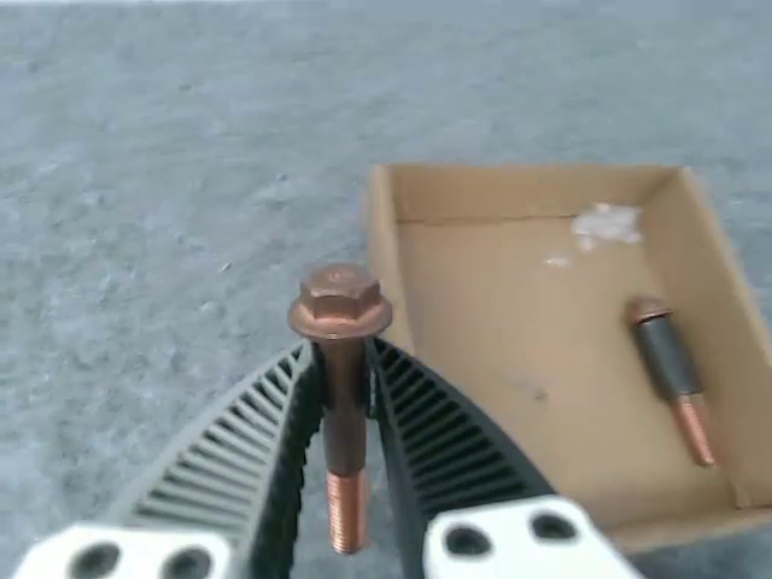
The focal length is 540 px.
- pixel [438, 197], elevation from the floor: 0.023 meters
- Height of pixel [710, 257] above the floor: 0.034 meters
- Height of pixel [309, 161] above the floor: 0.000 meters
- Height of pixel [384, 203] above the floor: 0.045 meters
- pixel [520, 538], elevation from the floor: 0.148 meters
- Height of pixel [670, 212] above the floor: 0.027 meters
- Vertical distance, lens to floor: 0.223 meters
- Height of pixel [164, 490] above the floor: 0.134 meters
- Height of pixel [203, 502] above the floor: 0.135 meters
